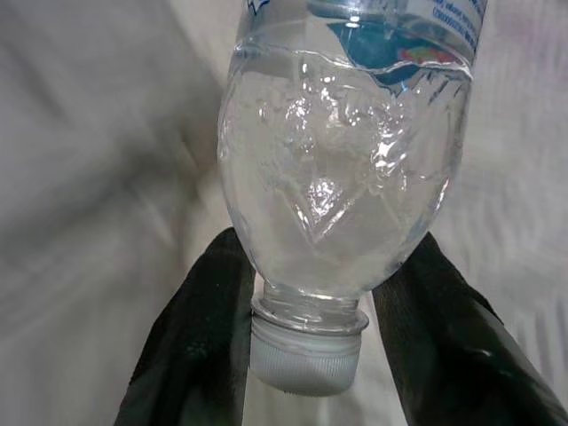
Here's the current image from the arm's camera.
Question: Would you say the point at 535,303 sits under 300 mm away from the camera? Write 1 for yes and 0 for no.
Answer: 1

Question: What's the depth of the point at 119,201 in this frame (millimetres)? Answer in a sentence.
Answer: In camera coordinates, the point at 119,201 has a depth of 177 mm.

Question: Can you measure the point at 535,303 to the point at 204,40 (millimetres)? Reply in plain English.
Answer: Straight-line distance, the point at 535,303 to the point at 204,40: 331 mm.

